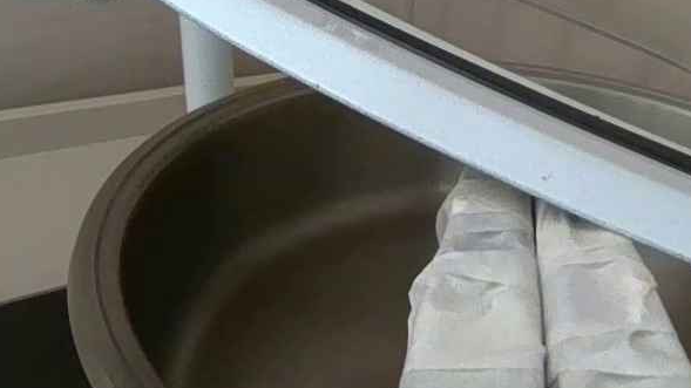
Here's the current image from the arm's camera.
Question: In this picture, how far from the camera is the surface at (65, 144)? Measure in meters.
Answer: 0.559 meters or so.

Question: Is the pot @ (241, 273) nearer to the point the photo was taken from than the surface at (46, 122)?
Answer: Yes

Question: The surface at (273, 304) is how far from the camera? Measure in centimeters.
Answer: That's 36.5 centimeters.

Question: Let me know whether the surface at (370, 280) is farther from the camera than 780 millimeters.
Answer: No

